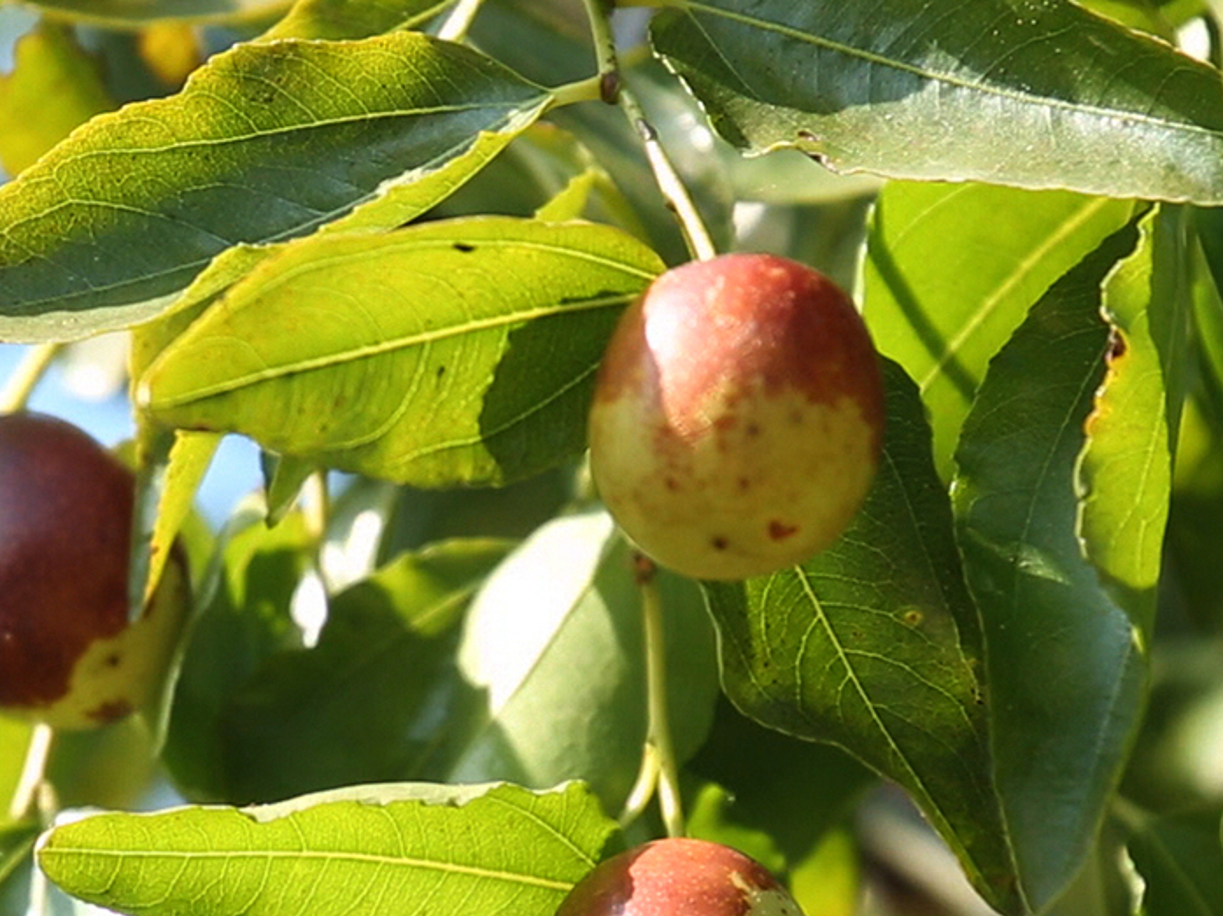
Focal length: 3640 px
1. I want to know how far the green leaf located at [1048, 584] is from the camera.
29.2cm
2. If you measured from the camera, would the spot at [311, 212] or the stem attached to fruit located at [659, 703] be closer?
the spot at [311, 212]
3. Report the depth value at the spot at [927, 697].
29.7cm
